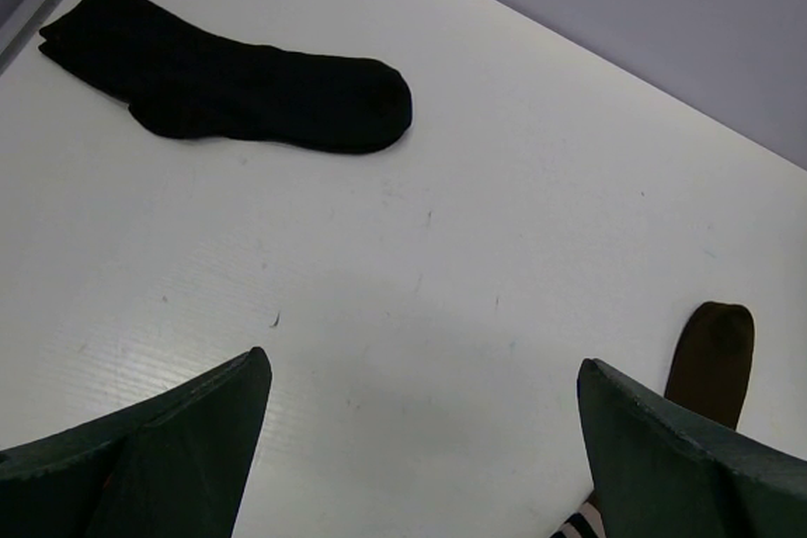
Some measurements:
Query: what's the forward distance to the dark brown sock at (x=713, y=356) from the fingertips along the approach axis
Use a full sentence.
Result: The remaining forward travel before the fingers are even with the dark brown sock at (x=713, y=356) is 192 millimetres.
Query: How much lateral travel brings the tool tip in line with the dark brown sock at (x=713, y=356)? Use a full sentence.
Result: The side-to-side move that centers the gripper on the dark brown sock at (x=713, y=356) is 241 millimetres to the right.
